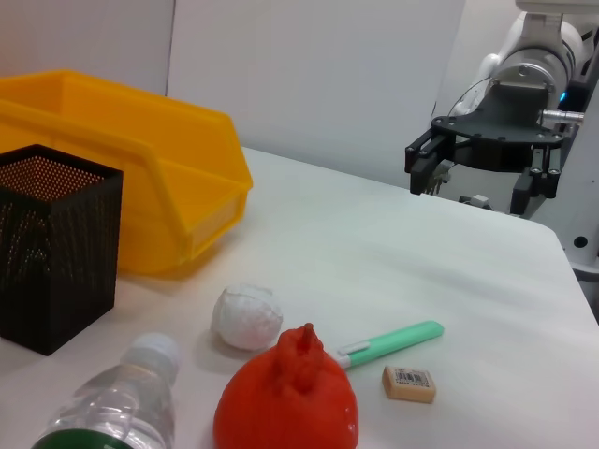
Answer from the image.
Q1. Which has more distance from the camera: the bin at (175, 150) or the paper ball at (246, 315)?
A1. Looks like the bin.

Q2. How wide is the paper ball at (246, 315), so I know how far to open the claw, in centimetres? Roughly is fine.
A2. 5 centimetres

